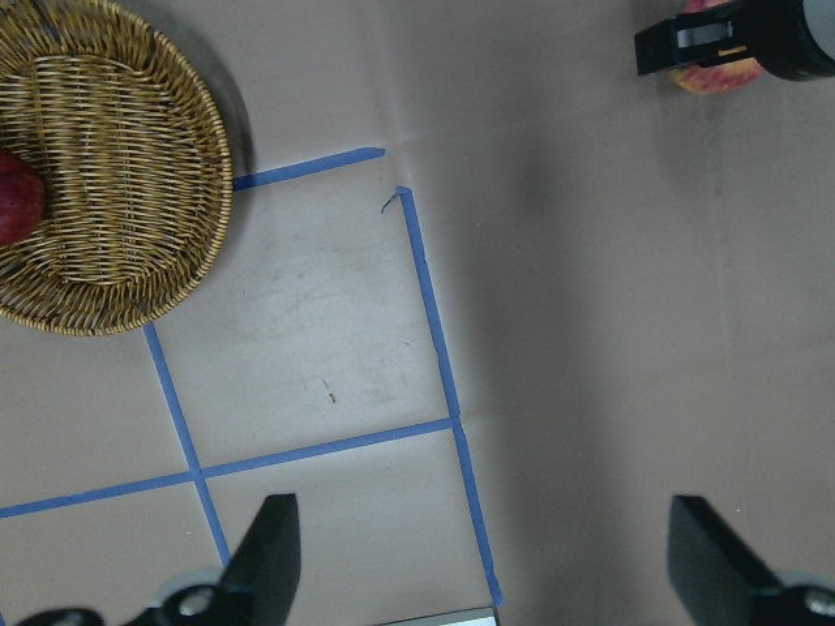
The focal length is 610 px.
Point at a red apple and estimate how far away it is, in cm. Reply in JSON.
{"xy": [21, 185], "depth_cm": 43.6}
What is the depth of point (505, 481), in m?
0.531
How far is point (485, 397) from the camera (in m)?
0.515
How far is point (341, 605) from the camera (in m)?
0.560
